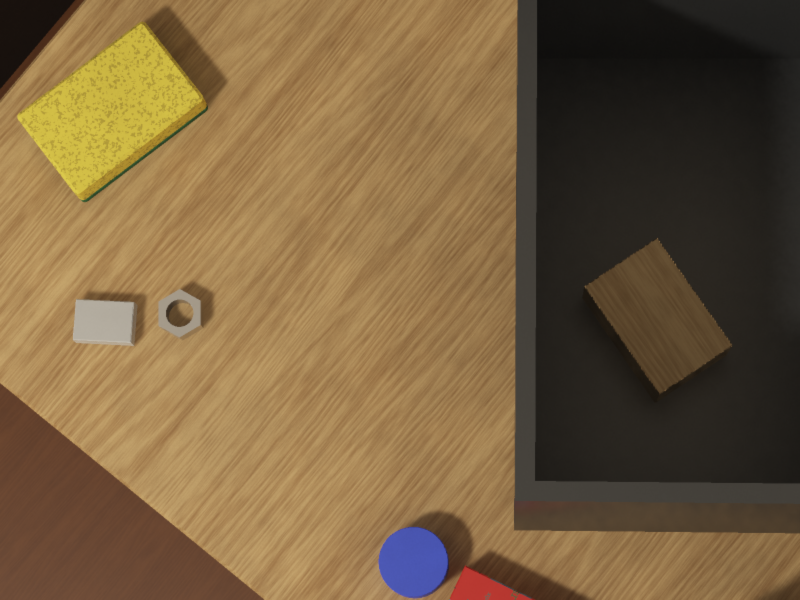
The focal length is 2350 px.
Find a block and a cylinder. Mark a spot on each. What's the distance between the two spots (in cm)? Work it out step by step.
Block: pixel (656, 320), depth ≈ 137.5 cm
Cylinder: pixel (413, 562), depth ≈ 137.7 cm
Offset in the image plane ≈ 20.1 cm
Depth offset = 137.7 - 137.5 = 0.2 cm
Distance = √(offset in the image plane² + depth offset²) = √(20.1² + 0.2²) = 20.1 cm
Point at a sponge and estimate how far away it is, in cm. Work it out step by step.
Location: (113, 111)
Opposite edges: (50, 159), (177, 63)
Apparent span = √((177 - 50)² + (159 - 63)²) = 159 px
Physical span ≈ 9.7 cm
Distance from the camera = focal length × physical span / apparent span = 2350 × 9.7 / 159 = 143.4 cm
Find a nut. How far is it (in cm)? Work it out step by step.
Location: (176, 300)
Opposite edges: (159, 302), (202, 327)
Apparent span = √((202 - 159)² + (327 - 302)²) = 50 px
Physical span ≈ 3.1 cm
Distance from the camera = focal length × physical span / apparent span = 2350 × 3.1 / 50 = 145.7 cm
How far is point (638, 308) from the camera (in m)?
1.376
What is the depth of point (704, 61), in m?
1.442
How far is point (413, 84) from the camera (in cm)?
145.1
